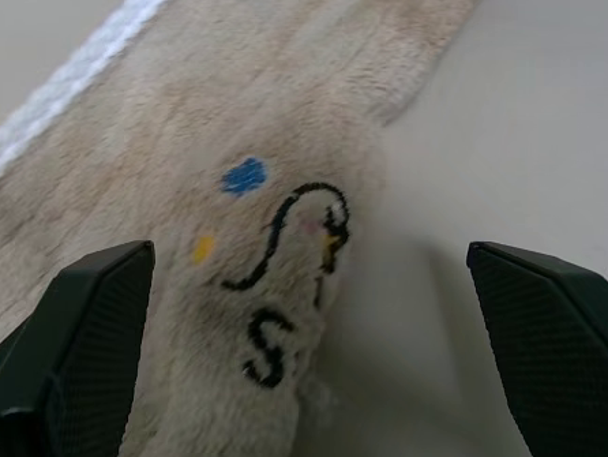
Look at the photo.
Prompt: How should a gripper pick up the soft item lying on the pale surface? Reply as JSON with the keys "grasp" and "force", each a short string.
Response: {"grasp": "pinch a raised fold of the fabric between the jaws", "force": "gentle but firm enough that the cloth doesn't slip"}

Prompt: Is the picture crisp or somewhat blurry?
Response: Somewhat blurry

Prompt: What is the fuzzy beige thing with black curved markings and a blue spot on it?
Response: It is a piece of soft, fluffy cloth that looks like a towel.

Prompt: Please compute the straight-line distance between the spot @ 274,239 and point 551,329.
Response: ~5.3 cm.

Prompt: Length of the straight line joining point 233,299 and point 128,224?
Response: ~3.1 cm.

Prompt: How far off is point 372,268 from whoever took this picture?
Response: ~11.9 cm.

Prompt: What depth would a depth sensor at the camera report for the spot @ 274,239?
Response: ~11.1 cm.

